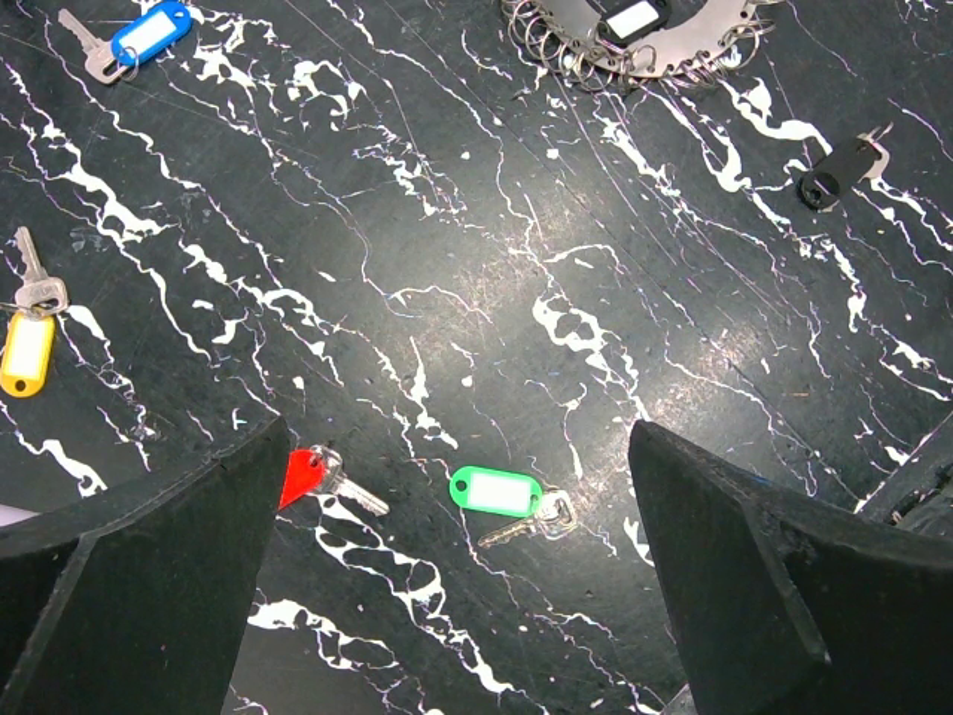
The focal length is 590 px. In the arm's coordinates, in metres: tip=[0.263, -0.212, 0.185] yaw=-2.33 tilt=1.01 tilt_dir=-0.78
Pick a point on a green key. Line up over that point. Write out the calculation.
Green key: at (499, 492)
Spot straight below the gripper: (453, 438)
Offset right in the picture ~ 0.025 m
Offset up in the picture ~ -0.029 m
Picture right, in the arm's axes = (cos(yaw), sin(yaw)) = (cos(-2.33), sin(-2.33)) = (-0.688, -0.725)
Picture up, in the arm's axes = (-sin(yaw), cos(yaw)) = (0.725, -0.688)
Move = offset right * picture right + offset up * picture up = 0.025 * (-0.688, -0.725) + (-0.029) * (0.725, -0.688) = (-0.038, 0.002) m
New position = tip + move = (0.263, -0.212) + (-0.038, 0.002) = (0.225, -0.210) m
Length of the move = sqrt((-0.038)**2 + 0.002**2) = 0.038 m
Lined up already (within 0.02 m)? 0.038 >= 0.02, so no
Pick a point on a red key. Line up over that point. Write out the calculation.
Red key: at (311, 477)
Spot straight below the gripper: (453, 438)
Offset right in the picture ~ -0.074 m
Offset up in the picture ~ -0.021 m
Picture right, in the arm's axes = (cos(yaw), sin(yaw)) = (cos(-2.33), sin(-2.33)) = (-0.688, -0.725)
Picture up, in the arm's axes = (-sin(yaw), cos(yaw)) = (0.725, -0.688)
Move = offset right * picture right + offset up * picture up = -0.074 * (-0.688, -0.725) + (-0.021) * (0.725, -0.688) = (0.036, 0.068) m
New position = tip + move = (0.263, -0.212) + (0.036, 0.068) = (0.299, -0.144) m
Length of the move = sqrt(0.036**2 + 0.068**2) = 0.077 m
Lined up already (within 0.02 m)? 0.077 >= 0.02, so no
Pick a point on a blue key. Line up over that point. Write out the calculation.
Blue key: at (133, 39)
Spot straight below the gripper: (453, 438)
Offset right in the picture ~ -0.182 m
Offset up in the picture ~ 0.222 m
Picture right, in the arm's axes = (cos(yaw), sin(yaw)) = (cos(-2.33), sin(-2.33)) = (-0.688, -0.725)
Picture up, in the arm's axes = (-sin(yaw), cos(yaw)) = (0.725, -0.688)
Move = offset right * picture right + offset up * picture up = -0.182 * (-0.688, -0.725) + 0.222 * (0.725, -0.688) = (0.286, -0.021) m
New position = tip + move = (0.263, -0.212) + (0.286, -0.021) = (0.549, -0.233) m
Length of the move = sqrt(0.286**2 + (-0.021)**2) = 0.287 m
Lined up already (within 0.02 m)? 0.287 >= 0.02, so no
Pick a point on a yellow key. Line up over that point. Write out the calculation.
Yellow key: at (27, 335)
Spot straight below the gripper: (453, 438)
Offset right in the picture ~ -0.230 m
Offset up in the picture ~ 0.053 m
Picture right, in the arm's axes = (cos(yaw), sin(yaw)) = (cos(-2.33), sin(-2.33)) = (-0.688, -0.725)
Picture up, in the arm's axes = (-sin(yaw), cos(yaw)) = (0.725, -0.688)
Move = offset right * picture right + offset up * picture up = -0.230 * (-0.688, -0.725) + 0.053 * (0.725, -0.688) = (0.197, 0.130) m
New position = tip + move = (0.263, -0.212) + (0.197, 0.130) = (0.460, -0.082) m
Length of the move = sqrt(0.197**2 + 0.130**2) = 0.236 m
Lined up already (within 0.02 m)? 0.236 >= 0.02, so no
